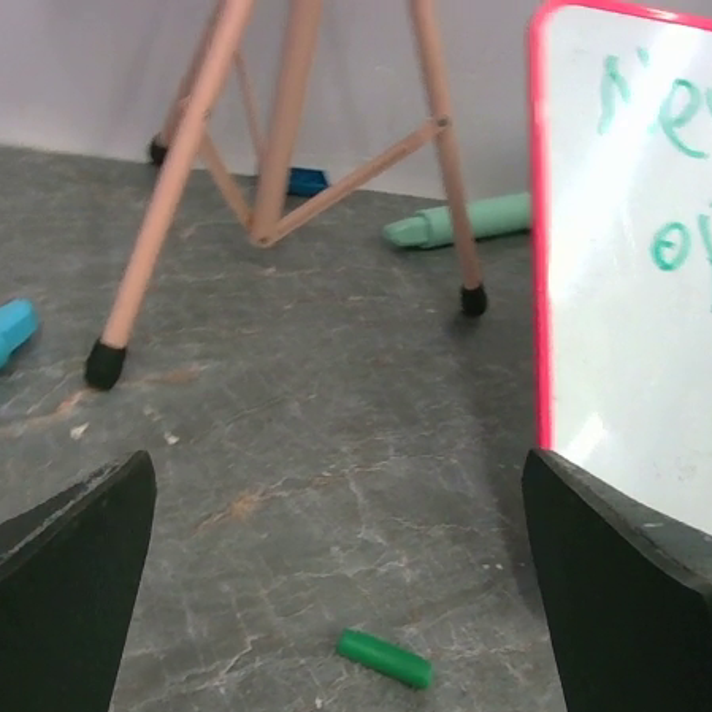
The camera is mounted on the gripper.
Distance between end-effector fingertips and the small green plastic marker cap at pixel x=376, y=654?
176 mm
